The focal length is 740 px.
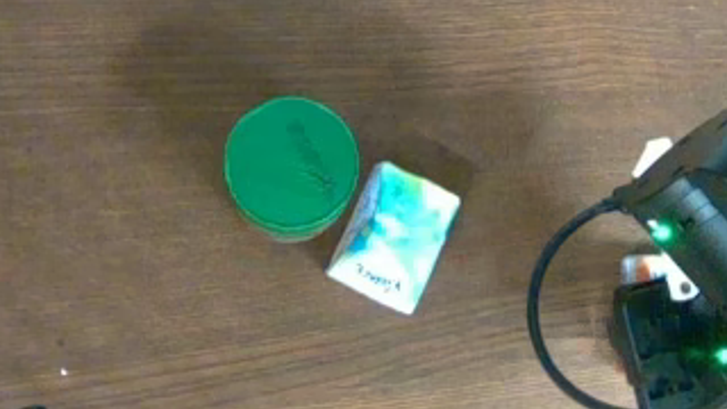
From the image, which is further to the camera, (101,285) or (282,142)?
(101,285)

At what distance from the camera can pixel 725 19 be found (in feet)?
1.63

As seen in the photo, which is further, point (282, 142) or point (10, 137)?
point (10, 137)

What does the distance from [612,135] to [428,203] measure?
14.3 centimetres

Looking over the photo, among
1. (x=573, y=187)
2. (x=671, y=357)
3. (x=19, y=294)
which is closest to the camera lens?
(x=671, y=357)

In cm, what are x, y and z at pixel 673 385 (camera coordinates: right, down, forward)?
(15.1, 8.8, 34.9)

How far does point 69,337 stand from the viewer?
1.392ft

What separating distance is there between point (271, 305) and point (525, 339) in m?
0.16

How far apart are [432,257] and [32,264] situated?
223mm

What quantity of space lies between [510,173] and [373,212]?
0.332 ft

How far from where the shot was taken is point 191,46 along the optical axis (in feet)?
1.49

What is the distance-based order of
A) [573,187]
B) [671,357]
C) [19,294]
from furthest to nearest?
[573,187]
[19,294]
[671,357]

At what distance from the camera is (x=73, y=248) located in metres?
0.43

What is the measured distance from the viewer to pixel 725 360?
30.8 centimetres

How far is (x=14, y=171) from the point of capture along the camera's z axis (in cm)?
43.3

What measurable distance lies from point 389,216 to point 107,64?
189mm

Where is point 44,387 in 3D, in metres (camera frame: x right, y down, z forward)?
(-0.172, 0.099, 0.420)

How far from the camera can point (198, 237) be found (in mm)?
439

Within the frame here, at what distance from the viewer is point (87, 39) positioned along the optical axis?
0.45 m

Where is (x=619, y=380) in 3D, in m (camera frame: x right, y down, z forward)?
(0.161, 0.111, 0.455)

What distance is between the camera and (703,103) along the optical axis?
0.49 meters

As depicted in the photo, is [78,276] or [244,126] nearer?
[244,126]

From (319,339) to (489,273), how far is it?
4.36 inches
